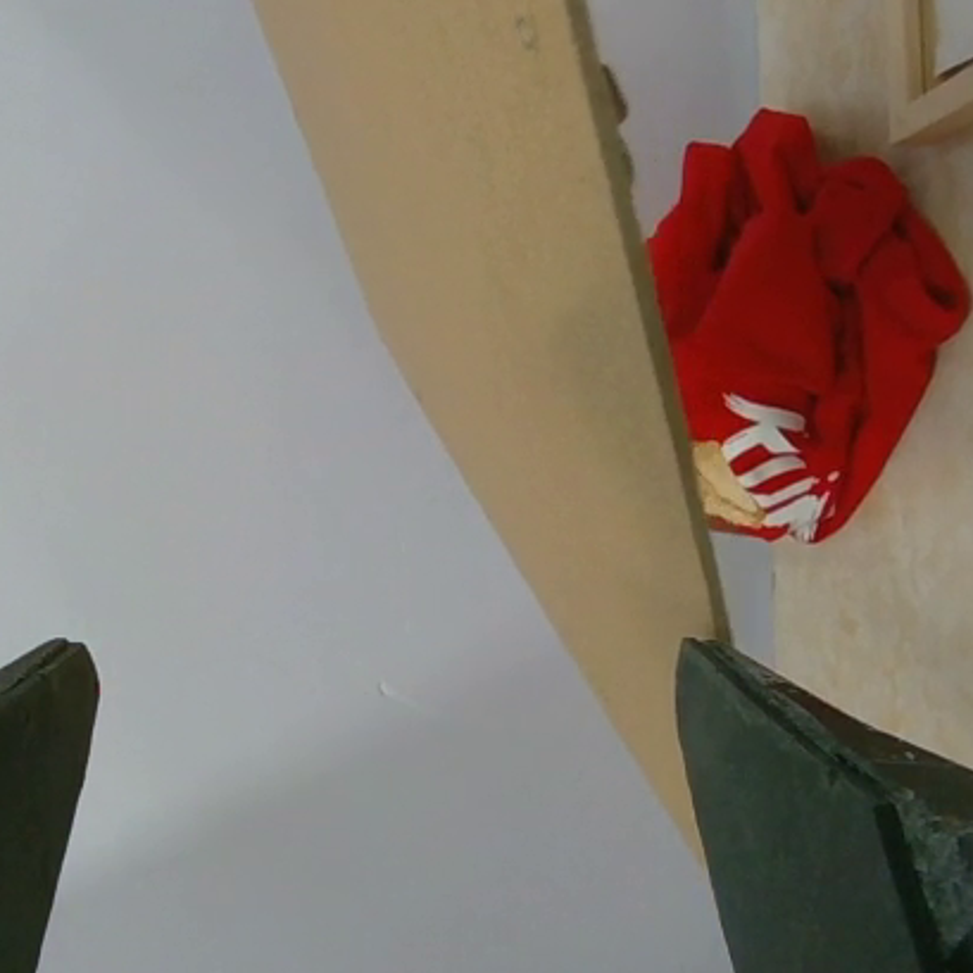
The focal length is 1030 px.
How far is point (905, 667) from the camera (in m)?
0.521
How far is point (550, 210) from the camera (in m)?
0.134
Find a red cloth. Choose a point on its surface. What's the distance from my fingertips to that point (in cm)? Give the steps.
Where the fingertips would meet: pixel (385, 676), depth ≈ 14.9 cm
Red cloth: pixel (812, 293), depth ≈ 48.5 cm
Forward = object depth − fingertip depth = 48.5 − 14.9 = 33.6 cm
Right of the fingertips ≈ 20.2 cm
Down from the fingertips ≈ -13.7 cm
Distance = √(forward² + right² + down²) = √(33.6² + 20.2² + (-13.7)²) = 41.5 cm
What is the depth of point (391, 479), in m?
0.668
